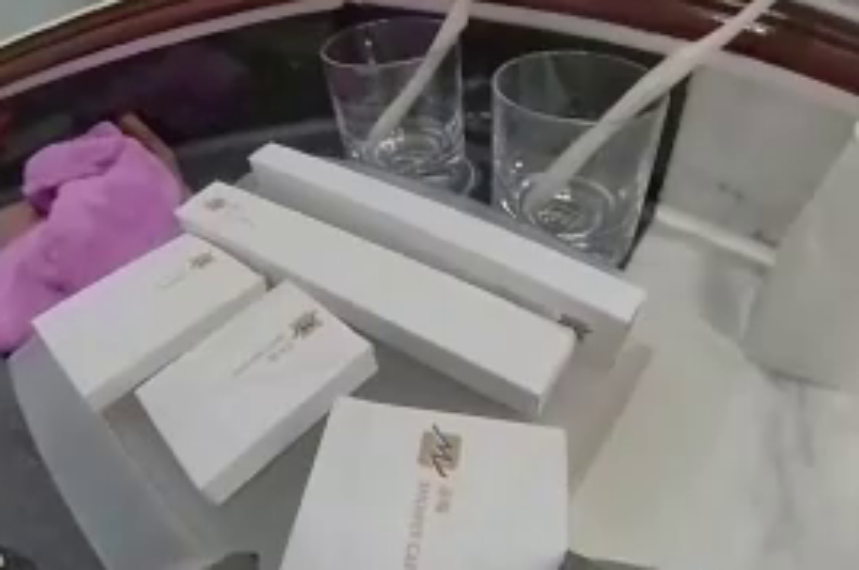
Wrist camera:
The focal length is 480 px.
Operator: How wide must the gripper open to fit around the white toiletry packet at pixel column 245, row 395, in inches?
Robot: 2.8in
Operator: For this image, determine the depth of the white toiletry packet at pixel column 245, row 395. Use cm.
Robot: 15.4cm
